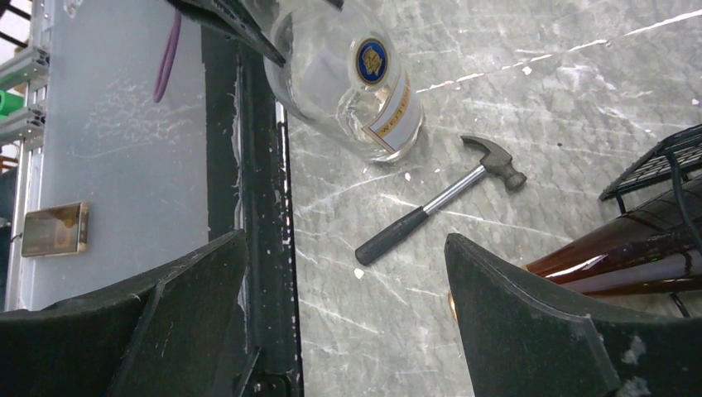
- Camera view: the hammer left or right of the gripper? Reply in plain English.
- With respect to the fingers, the hammer is located on the right.
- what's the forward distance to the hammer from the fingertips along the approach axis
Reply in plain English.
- Projected onto the approach axis, the distance from the fingertips to the hammer comes to 13.8 cm.
